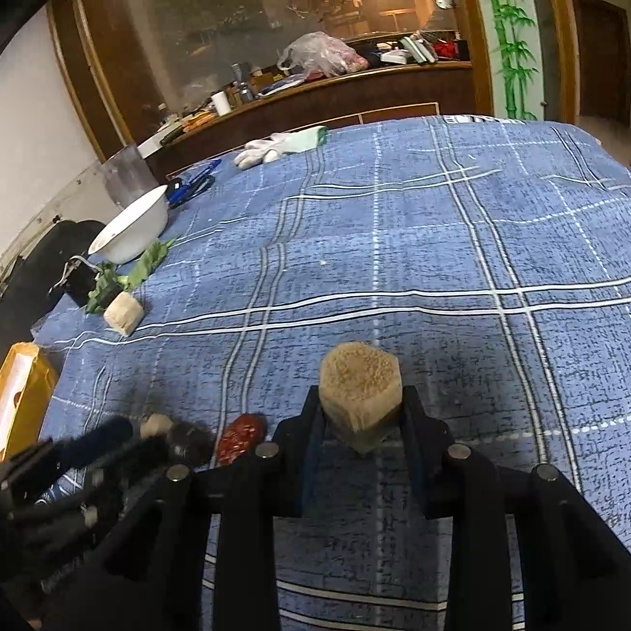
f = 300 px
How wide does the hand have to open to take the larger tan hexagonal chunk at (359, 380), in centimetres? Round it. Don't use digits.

three centimetres

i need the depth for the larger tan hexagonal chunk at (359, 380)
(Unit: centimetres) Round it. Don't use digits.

nine centimetres

